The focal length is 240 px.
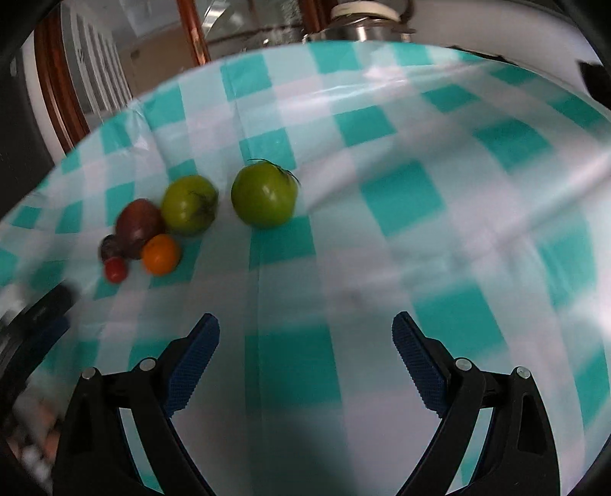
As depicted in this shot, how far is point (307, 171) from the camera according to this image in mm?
234

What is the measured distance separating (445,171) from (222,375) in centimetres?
21.2

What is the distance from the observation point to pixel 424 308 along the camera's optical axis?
136 mm

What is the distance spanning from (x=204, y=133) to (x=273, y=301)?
0.212 meters

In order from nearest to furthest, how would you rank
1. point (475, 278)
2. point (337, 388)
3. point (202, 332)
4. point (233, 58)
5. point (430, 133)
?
point (202, 332) < point (337, 388) < point (475, 278) < point (430, 133) < point (233, 58)

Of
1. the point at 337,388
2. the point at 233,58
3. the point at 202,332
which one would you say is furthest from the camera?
the point at 233,58

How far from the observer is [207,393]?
0.120 meters

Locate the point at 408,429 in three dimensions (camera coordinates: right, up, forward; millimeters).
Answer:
(54, -93, 89)

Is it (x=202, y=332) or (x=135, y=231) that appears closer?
(x=202, y=332)

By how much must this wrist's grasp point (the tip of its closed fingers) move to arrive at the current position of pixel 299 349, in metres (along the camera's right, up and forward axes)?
(-0.005, -0.022, 0.005)

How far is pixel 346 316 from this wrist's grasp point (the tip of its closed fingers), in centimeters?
2.9

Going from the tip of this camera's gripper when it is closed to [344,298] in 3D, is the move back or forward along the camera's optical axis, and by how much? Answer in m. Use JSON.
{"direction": "forward", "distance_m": 0.024}

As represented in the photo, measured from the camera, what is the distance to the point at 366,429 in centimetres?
9.5

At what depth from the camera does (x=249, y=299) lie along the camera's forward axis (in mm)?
166

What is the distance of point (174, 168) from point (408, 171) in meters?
0.258

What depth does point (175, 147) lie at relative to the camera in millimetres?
231

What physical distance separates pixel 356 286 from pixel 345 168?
120 millimetres

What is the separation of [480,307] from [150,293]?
276mm

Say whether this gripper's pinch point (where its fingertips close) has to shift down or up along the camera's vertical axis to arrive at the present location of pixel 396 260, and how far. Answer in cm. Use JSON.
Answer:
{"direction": "up", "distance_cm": 3.2}

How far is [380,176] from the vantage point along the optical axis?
187 millimetres

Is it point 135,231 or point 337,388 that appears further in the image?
point 135,231

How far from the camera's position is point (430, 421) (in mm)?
89

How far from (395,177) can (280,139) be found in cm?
13.7

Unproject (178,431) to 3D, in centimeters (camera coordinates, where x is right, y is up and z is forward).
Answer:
(-8.2, -11.4, 10.1)

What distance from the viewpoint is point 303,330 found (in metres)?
0.143

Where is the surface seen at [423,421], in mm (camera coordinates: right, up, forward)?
(63, -90, 90)
